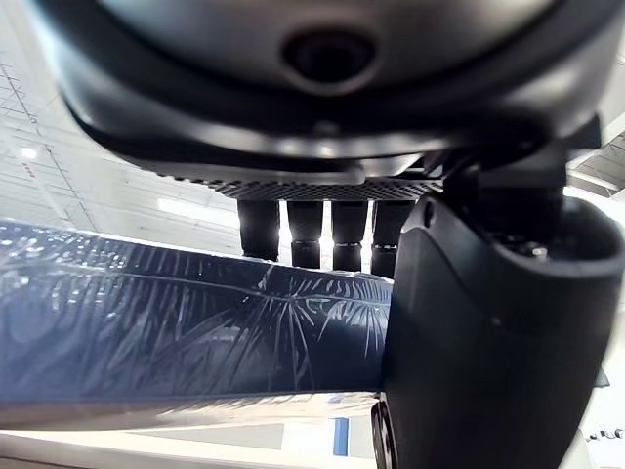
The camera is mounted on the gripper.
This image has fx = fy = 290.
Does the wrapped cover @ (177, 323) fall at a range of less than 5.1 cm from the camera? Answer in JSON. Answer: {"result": false}
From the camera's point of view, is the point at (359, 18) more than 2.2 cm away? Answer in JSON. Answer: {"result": true}
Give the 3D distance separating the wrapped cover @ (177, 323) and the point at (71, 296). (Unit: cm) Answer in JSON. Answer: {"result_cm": 2.5}
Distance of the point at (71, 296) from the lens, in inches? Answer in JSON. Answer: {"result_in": 2.8}
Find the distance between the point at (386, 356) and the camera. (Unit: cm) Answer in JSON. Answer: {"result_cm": 7.9}
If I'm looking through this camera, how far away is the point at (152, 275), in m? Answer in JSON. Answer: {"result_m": 0.081}
